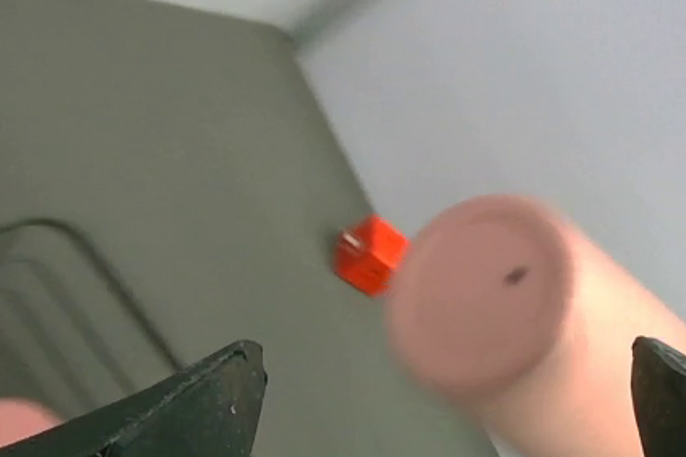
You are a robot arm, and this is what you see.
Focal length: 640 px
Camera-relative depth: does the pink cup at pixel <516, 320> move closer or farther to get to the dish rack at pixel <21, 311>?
farther
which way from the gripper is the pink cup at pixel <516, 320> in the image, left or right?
right
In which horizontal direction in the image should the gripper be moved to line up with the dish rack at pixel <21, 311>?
left
